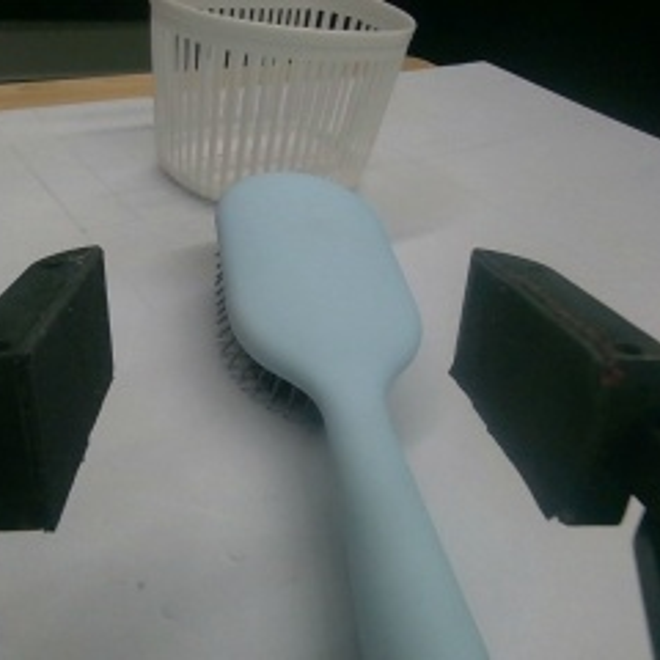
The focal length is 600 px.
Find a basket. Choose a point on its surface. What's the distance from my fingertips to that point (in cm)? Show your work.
Where the fingertips would meet: pixel (282, 304), depth ≈ 10.8 cm
Basket: pixel (279, 70), depth ≈ 27.2 cm
Forward = object depth - fingertip depth = 27.2 - 10.8 = 16.4 cm
Right of the fingertips ≈ 0.6 cm
Down from the fingertips ≈ -11.4 cm
Distance = sqrt(forward^2 + right^2 + down^2) = sqrt(16.4^2 + 0.6^2 + (-11.4)^2) = 20.0 cm
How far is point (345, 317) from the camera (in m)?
0.20
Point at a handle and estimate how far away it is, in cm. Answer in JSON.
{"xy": [416, 622], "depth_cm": 13.3}
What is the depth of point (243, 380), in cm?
22.6
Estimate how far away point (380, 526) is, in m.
0.15
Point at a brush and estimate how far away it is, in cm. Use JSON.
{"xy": [317, 301], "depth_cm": 20.8}
